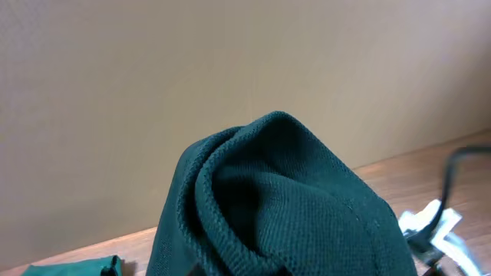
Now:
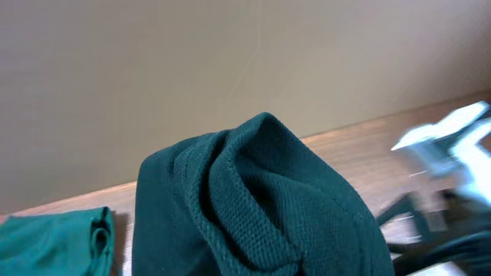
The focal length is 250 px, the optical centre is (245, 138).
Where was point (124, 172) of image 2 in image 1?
[135, 222]
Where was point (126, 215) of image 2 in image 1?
[135, 263]
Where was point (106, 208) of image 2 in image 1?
[115, 257]
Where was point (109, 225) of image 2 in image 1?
[117, 273]
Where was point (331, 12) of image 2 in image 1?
[312, 76]
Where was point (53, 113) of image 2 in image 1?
[76, 170]
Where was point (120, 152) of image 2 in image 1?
[132, 202]
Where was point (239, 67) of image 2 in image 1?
[235, 125]
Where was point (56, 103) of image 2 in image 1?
[79, 161]
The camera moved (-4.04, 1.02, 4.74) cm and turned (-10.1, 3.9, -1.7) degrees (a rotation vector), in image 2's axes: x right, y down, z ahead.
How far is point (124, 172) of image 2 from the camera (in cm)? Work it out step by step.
Match in image 1: (135, 222)
Lens distortion: small
Without the rotation = (135, 222) rotated by (10.1, -3.9, 1.7) degrees = (117, 174)
Disparity in x = 117 − 124 = -7 px, too small to triangulate
Depth ≈ 53.7 cm
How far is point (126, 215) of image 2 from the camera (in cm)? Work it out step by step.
Match in image 1: (135, 263)
Lens distortion: small
Without the rotation = (135, 263) rotated by (10.1, -3.9, 1.7) degrees = (119, 212)
Disparity in x = 119 − 126 = -7 px, too small to triangulate
Depth ≈ 51.3 cm
